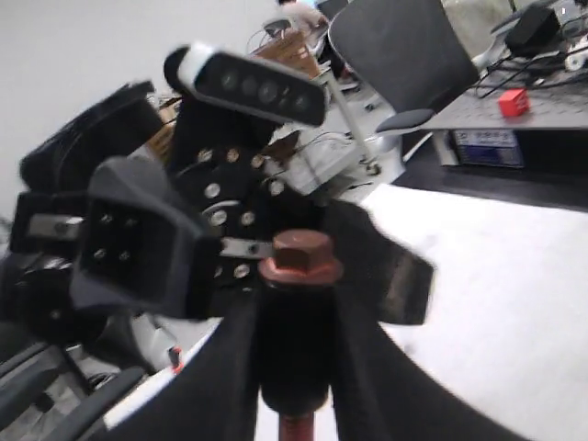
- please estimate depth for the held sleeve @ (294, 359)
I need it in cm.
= 10.6
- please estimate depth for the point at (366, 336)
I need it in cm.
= 9.6
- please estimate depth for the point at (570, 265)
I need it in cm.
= 50.9
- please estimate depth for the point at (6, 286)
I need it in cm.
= 21.8
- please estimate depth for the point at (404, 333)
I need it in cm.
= 53.5
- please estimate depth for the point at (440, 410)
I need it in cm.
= 7.1
